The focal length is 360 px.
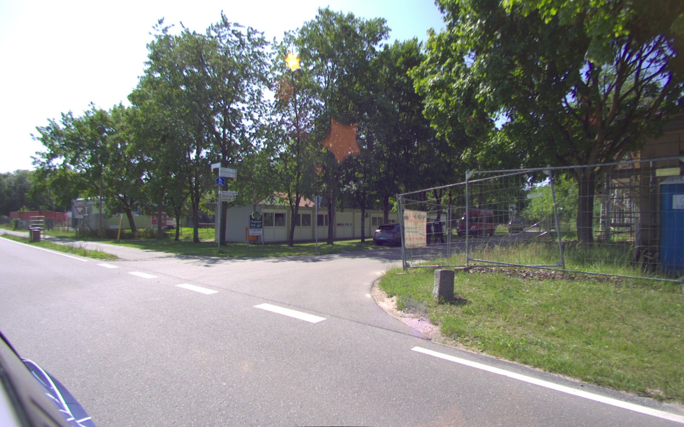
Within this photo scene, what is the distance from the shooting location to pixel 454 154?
26.3m

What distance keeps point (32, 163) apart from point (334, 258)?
3322 centimetres

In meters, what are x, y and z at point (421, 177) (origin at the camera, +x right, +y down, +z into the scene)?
(6.40, -2.56, 26.74)

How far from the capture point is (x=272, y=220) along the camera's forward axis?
27974mm

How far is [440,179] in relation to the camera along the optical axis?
1068 inches

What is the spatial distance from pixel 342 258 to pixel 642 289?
10.2 m

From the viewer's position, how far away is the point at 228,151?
79.5 feet

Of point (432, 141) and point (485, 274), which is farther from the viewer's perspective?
point (432, 141)

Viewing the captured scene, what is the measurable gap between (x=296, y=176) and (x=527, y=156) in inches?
524

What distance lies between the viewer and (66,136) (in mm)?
31245

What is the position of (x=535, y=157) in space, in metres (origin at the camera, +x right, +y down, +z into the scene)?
(6.44, -1.72, 11.49)

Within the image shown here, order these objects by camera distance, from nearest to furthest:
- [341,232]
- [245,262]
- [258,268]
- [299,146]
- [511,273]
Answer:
[511,273]
[258,268]
[245,262]
[299,146]
[341,232]

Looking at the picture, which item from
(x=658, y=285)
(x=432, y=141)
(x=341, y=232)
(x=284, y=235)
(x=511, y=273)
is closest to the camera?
(x=658, y=285)

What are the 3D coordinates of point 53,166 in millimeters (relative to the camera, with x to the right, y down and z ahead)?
(-26762, -4210, 33659)

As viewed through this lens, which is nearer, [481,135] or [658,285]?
[658,285]

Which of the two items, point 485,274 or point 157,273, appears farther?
point 157,273

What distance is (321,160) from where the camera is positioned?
18.2 meters

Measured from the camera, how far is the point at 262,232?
1755 cm

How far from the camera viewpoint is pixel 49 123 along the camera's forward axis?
33.3m

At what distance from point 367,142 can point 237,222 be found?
12.0m

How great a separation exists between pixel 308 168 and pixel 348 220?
16.9 m

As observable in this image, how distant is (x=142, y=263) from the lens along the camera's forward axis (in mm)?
12653

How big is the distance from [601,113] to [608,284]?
261 inches
